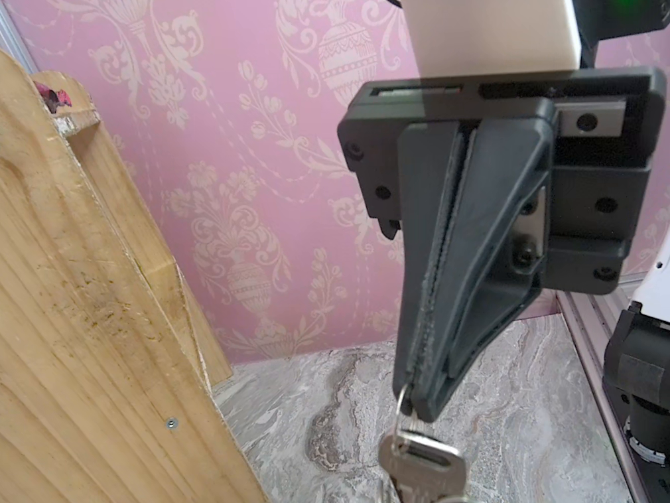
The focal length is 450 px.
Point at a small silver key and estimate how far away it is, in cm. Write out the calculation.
Location: (426, 467)
Edges: (398, 487), (465, 462)
Size in the image = √((465 − 398)² + (487 − 462)²) = 72 px
True size ≈ 2.0 cm
Depth = focal length × true size / size in the image = 450 × 2.0 / 72 = 12.5 cm
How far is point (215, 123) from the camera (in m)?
0.674
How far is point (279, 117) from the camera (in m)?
0.659
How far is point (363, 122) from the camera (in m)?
0.149
